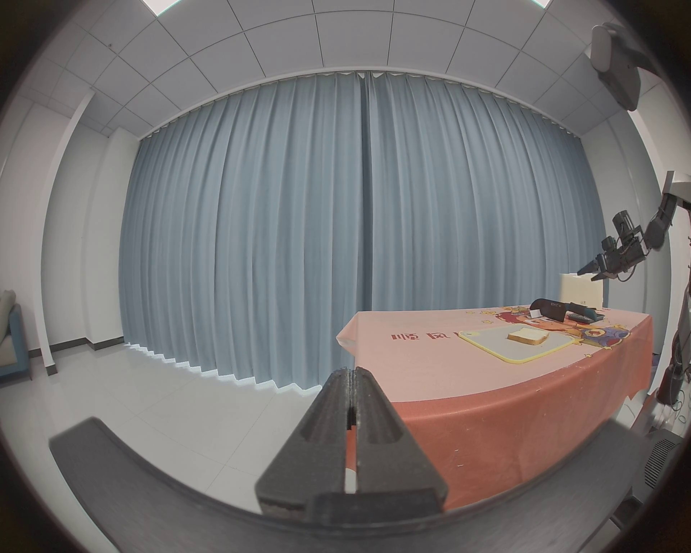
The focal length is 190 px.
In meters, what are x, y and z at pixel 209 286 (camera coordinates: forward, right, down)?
(1.314, -1.104, 0.085)

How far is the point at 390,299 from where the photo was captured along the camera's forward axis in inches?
48.43

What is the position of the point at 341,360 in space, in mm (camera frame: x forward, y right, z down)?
(1237, -31, 590)

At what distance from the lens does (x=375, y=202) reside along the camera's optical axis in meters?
1.190

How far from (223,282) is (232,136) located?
1.330 m

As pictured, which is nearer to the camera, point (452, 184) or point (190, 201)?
point (452, 184)

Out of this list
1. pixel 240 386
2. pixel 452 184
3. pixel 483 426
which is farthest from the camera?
pixel 240 386

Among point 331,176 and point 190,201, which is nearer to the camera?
point 331,176

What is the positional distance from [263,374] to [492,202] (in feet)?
7.485

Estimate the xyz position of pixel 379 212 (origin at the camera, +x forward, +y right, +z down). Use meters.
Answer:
(1.202, 0.222, -0.422)

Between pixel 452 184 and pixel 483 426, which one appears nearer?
pixel 483 426

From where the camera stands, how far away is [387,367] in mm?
281

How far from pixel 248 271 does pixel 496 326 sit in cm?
144.9

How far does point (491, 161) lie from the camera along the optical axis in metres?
1.158

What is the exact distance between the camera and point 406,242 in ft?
3.929

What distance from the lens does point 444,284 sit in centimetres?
120.6

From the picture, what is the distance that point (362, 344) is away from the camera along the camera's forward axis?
0.389 meters

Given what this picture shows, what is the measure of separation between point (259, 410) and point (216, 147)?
7.291 ft

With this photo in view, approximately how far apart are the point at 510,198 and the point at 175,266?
2976mm

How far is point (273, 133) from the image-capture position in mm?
1276

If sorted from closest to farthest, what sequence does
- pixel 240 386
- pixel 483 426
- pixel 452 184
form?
pixel 483 426 < pixel 452 184 < pixel 240 386

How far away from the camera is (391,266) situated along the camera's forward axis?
1226 mm

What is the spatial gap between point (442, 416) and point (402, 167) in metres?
1.424
